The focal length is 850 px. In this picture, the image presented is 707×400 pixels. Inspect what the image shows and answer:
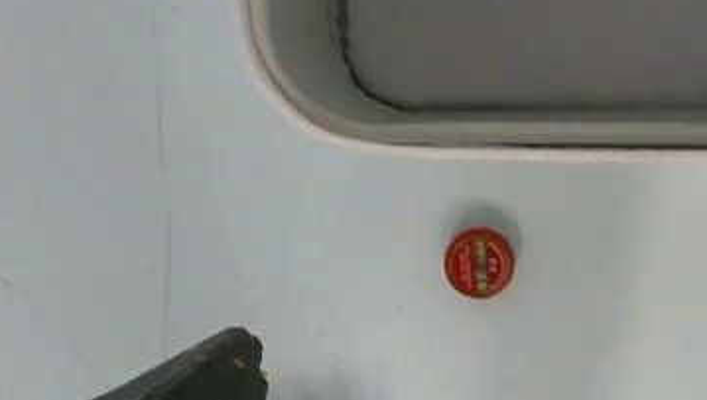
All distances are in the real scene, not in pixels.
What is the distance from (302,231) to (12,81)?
118mm

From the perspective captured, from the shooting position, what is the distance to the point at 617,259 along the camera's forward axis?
0.30 m

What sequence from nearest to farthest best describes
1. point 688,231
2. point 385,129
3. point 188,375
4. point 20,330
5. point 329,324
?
point 188,375 < point 385,129 < point 688,231 < point 329,324 < point 20,330

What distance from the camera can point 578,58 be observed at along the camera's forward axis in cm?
29.4

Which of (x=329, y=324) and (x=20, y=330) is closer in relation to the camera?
(x=329, y=324)

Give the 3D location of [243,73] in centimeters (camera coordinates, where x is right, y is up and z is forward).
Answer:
(-3.8, 4.5, 32.1)

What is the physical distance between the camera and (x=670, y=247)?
29.5 centimetres

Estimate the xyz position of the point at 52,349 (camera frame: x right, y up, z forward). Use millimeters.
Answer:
(-115, -59, 354)

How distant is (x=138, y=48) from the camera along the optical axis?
0.33 m

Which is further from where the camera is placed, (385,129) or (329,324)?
(329,324)

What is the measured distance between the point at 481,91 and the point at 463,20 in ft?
0.08

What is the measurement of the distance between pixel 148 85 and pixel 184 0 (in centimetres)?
3.3

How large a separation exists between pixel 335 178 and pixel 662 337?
135mm

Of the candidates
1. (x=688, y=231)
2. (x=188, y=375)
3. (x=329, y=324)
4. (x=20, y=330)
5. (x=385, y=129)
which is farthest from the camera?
(x=20, y=330)

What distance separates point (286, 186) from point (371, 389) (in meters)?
0.08

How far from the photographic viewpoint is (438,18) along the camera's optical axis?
303 millimetres

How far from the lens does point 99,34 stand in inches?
12.96

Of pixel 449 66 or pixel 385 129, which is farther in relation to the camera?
pixel 449 66

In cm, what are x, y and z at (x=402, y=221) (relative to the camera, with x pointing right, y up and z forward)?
(1.9, -0.8, 31.6)

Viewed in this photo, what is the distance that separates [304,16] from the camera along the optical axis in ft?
0.88

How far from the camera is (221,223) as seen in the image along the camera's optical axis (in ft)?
1.08

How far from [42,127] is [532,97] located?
181mm

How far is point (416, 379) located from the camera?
32.3 centimetres
